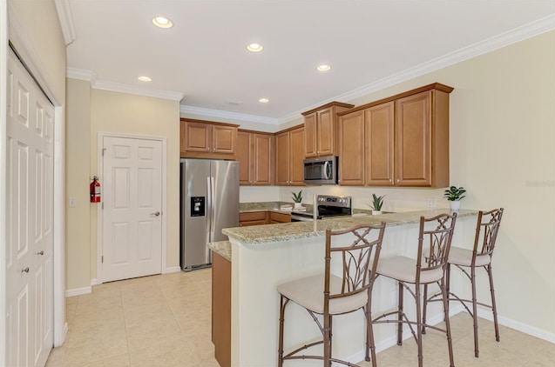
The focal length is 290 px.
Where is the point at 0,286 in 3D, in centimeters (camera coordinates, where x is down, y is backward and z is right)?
(40, -112, -107)

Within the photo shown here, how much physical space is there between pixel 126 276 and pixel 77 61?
9.12ft

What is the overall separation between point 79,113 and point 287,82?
261 cm

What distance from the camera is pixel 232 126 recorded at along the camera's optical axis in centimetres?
509

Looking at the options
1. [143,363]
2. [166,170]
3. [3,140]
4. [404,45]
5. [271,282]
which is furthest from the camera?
[166,170]

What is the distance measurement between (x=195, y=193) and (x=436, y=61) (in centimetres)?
359

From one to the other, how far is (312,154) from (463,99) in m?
2.14

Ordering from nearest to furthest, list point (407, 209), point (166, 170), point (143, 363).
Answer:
point (143, 363)
point (407, 209)
point (166, 170)

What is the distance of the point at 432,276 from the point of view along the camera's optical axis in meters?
1.99

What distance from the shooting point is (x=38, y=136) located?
191 cm

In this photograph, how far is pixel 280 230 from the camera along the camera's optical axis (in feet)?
5.96

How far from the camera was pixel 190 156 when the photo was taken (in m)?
4.75

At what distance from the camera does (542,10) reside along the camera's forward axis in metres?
2.31

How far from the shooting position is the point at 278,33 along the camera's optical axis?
2584 millimetres

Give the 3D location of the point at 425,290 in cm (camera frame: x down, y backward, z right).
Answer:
(90, -243, 124)

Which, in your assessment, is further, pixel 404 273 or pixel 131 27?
pixel 131 27

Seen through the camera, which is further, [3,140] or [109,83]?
[109,83]

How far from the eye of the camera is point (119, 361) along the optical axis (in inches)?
87.3

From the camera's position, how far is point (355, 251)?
7.21ft

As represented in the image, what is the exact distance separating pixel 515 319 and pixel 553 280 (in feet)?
1.69

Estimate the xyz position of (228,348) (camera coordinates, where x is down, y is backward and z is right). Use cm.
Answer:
(110, -194, -33)

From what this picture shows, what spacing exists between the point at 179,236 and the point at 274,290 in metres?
3.05
